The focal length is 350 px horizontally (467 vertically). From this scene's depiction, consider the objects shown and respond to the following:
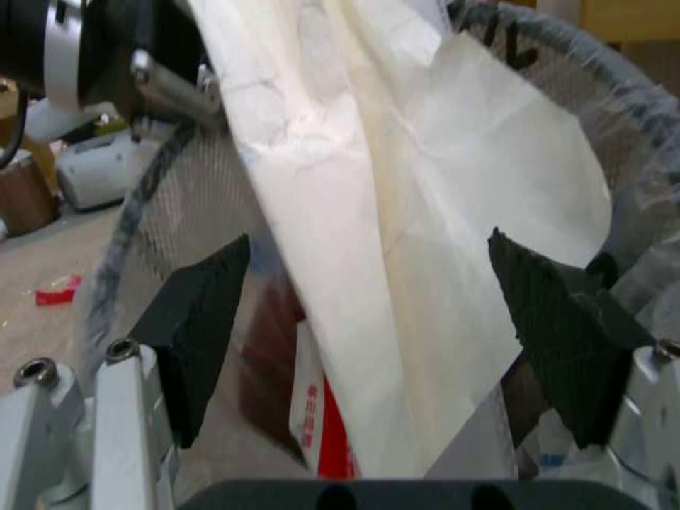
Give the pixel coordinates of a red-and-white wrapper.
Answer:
[319,426]

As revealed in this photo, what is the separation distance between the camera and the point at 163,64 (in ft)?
0.534

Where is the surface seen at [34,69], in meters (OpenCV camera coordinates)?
(-0.137, -0.063, 0.153)

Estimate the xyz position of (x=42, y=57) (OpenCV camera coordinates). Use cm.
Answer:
(-13.1, -6.6, 15.0)

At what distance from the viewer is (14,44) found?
5.81 inches

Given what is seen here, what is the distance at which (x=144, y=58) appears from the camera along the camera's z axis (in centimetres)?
15.6

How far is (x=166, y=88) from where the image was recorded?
166 millimetres

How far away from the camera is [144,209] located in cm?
17.1

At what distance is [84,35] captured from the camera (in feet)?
0.492

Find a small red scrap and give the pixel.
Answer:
(54,297)

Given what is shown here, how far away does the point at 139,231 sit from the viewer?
0.168m

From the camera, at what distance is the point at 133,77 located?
0.161 metres
